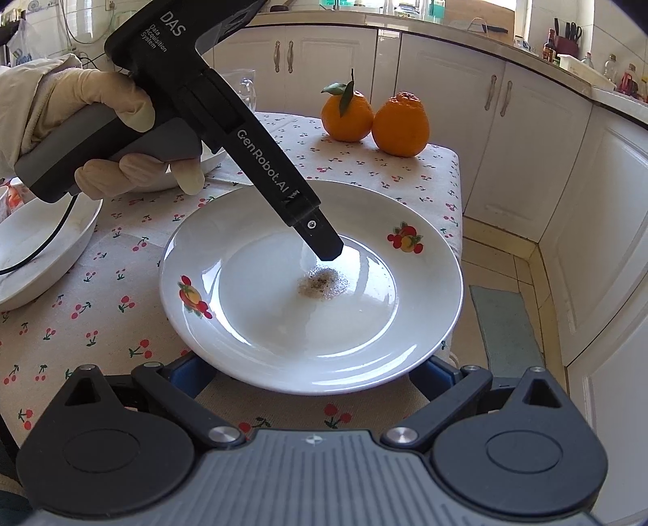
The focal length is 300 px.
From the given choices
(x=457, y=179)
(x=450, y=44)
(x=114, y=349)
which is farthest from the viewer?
(x=450, y=44)

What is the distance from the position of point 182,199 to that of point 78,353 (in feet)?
0.591

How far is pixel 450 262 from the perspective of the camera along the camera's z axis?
155 millimetres

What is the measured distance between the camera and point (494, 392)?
76 mm

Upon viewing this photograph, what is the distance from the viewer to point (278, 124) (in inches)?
17.77

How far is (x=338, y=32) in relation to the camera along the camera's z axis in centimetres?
84.2

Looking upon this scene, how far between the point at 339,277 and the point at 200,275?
0.080 m

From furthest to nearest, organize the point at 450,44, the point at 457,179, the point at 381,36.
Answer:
1. the point at 381,36
2. the point at 450,44
3. the point at 457,179

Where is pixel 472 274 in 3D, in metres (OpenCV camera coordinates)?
(0.596, -0.014, 1.020)

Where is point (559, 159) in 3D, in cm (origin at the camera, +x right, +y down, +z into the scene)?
(92.1, -44.7, 78.3)

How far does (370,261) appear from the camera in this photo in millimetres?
186

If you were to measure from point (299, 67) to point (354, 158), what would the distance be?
0.936 meters

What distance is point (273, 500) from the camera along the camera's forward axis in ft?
0.129

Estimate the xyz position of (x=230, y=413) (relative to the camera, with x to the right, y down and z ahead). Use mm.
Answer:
(-40, 66, 132)

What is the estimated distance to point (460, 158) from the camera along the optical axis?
0.990 meters

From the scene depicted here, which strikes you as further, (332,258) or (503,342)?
(503,342)

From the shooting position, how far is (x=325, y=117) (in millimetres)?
393

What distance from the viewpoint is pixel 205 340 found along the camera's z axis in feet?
0.393

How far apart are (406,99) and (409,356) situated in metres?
0.352

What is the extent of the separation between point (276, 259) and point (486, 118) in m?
1.081

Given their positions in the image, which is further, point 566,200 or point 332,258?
point 566,200

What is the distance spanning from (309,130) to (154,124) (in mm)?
365

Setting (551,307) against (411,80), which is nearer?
(551,307)
